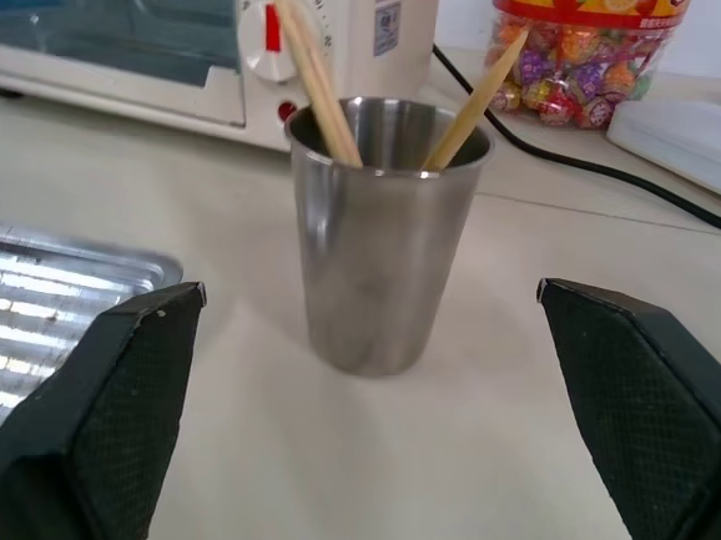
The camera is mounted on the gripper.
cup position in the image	(381, 240)
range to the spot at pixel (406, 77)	342 mm
